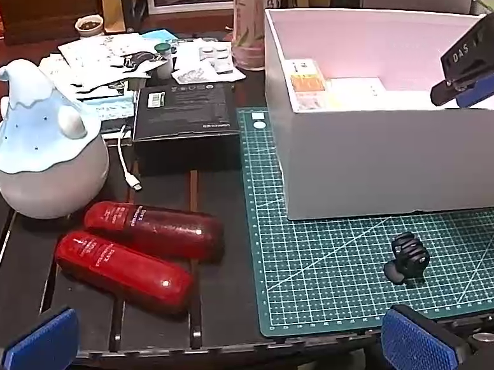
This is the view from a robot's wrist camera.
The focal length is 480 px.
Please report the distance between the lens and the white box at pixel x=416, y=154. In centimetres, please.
36.6
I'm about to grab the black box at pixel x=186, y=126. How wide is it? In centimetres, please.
10.1
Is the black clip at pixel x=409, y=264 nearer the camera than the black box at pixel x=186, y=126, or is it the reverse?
black clip
